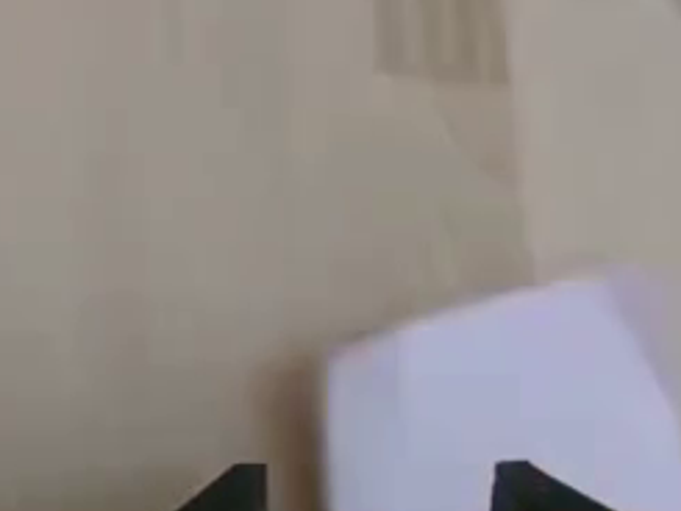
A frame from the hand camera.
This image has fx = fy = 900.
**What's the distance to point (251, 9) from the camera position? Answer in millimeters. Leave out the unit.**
141

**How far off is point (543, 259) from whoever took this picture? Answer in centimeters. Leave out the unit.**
16.5

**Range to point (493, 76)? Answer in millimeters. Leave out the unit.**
166

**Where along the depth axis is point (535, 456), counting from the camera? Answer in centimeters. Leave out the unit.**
15.7

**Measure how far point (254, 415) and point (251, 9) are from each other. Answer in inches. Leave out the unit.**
2.4

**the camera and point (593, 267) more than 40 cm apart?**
no

